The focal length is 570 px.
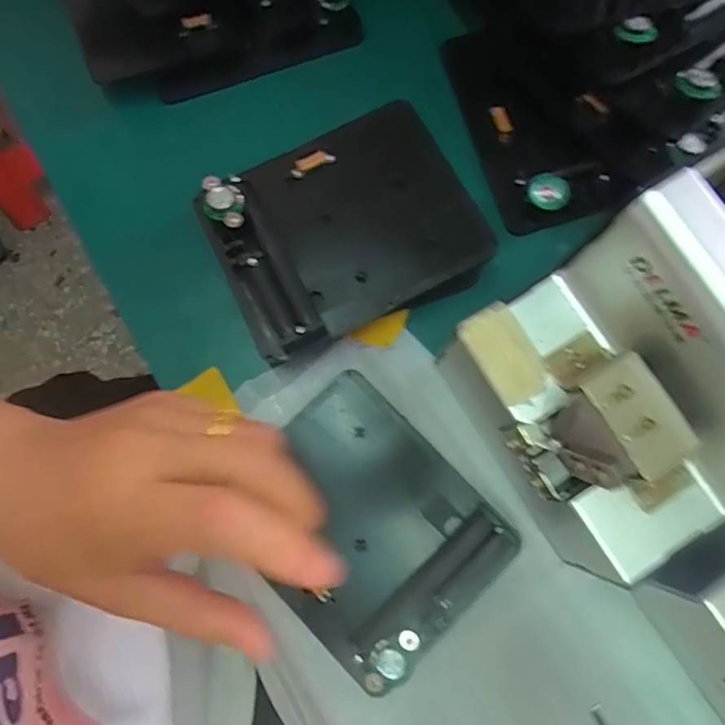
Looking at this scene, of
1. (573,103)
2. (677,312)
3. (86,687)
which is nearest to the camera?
(677,312)

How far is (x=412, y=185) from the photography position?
1.018ft

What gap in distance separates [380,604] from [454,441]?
9.2 centimetres

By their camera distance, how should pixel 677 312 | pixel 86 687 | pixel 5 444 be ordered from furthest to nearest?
pixel 86 687, pixel 5 444, pixel 677 312

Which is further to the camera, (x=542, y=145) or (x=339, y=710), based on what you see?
(x=542, y=145)

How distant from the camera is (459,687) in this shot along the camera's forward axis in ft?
0.960

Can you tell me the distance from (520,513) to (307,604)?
0.120m

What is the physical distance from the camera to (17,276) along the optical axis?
1.087m

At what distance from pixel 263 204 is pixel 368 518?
178 mm

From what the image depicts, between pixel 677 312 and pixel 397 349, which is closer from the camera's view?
pixel 677 312

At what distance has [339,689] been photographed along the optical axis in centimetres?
28.9

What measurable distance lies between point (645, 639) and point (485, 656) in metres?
0.079

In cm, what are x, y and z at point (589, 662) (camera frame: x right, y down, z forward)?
(11.4, 15.1, 28.9)

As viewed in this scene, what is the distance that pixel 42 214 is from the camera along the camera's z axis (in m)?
1.092

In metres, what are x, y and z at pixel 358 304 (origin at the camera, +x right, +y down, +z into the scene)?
(-0.002, -0.030, 0.300)

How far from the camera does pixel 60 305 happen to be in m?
1.071

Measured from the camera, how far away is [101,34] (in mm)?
354

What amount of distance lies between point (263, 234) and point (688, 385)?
0.690 ft

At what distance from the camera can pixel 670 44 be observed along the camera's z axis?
31.3 cm

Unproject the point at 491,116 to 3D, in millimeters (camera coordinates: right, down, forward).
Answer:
(76, -145, 338)

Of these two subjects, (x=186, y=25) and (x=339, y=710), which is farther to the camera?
(x=186, y=25)

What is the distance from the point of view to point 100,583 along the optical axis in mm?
205

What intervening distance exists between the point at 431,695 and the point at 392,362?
0.564 ft
